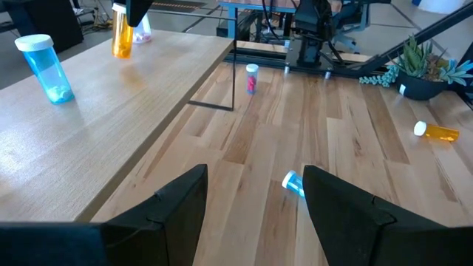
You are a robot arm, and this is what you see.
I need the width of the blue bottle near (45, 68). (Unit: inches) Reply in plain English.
The blue bottle near (45, 68) is roughly 1.0 in across.

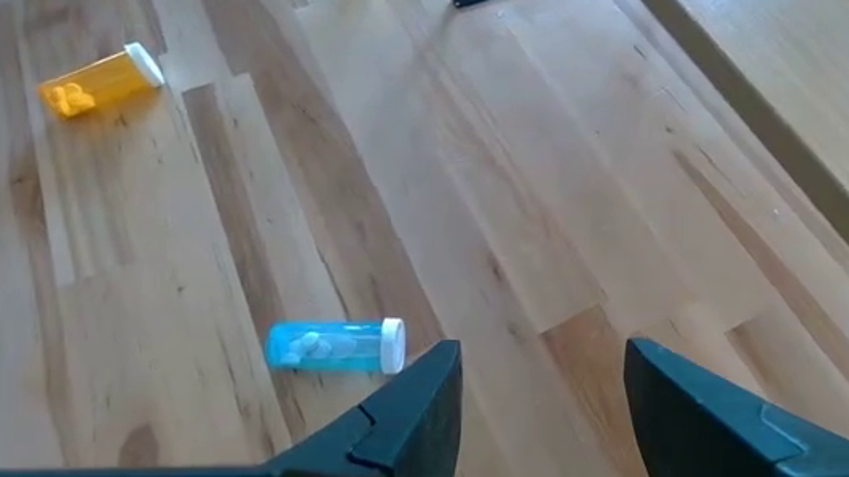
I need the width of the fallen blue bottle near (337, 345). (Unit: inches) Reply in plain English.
The fallen blue bottle near (337, 345) is roughly 0.9 in across.

